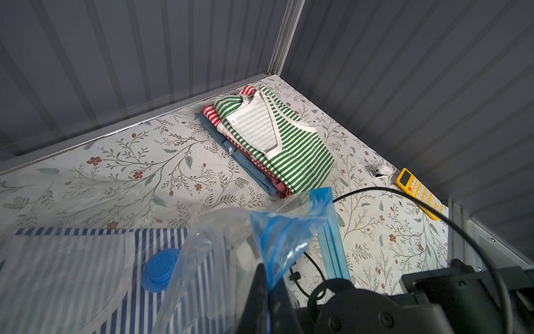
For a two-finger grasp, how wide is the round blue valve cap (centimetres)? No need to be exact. 4 centimetres.
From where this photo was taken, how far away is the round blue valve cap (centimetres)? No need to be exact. 26 centimetres.
